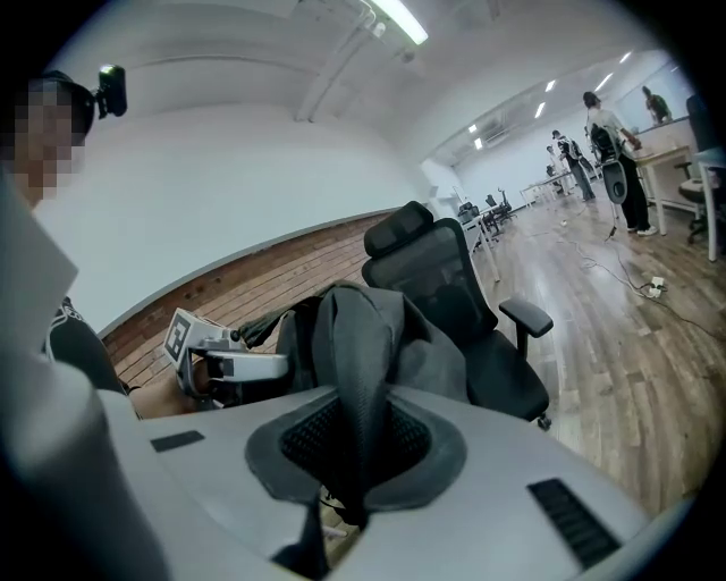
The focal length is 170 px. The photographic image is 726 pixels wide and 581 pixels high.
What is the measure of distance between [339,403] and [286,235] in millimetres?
1093

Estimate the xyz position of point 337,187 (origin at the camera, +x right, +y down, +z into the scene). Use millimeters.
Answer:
(-230, -918, 1330)

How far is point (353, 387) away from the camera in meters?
0.095

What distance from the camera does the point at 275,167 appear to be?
98.9cm

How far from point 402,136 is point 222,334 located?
336.7 centimetres

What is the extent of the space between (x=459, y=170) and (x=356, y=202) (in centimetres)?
424.5

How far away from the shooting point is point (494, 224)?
3.676 metres

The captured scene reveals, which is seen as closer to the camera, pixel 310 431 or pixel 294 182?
pixel 310 431

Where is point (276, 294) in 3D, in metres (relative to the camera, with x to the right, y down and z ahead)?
(-0.535, 0.002, 0.975)

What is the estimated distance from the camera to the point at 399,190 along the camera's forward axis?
2.003m

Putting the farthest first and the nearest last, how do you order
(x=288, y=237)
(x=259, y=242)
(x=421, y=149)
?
(x=421, y=149), (x=288, y=237), (x=259, y=242)

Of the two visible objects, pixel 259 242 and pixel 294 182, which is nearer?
pixel 259 242

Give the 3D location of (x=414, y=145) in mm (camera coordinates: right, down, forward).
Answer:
(798, -2354, 2158)

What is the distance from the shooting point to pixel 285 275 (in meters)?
1.035

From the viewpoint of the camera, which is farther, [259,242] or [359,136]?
[359,136]

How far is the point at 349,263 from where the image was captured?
1.394m

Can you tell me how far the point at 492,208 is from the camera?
11.609 ft

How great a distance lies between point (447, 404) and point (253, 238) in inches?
42.60

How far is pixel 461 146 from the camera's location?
10.938 ft

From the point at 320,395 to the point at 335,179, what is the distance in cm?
165.6

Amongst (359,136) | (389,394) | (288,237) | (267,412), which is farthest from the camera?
(359,136)

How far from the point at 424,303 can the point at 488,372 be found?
1.301 feet

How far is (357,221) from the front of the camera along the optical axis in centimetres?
155.4
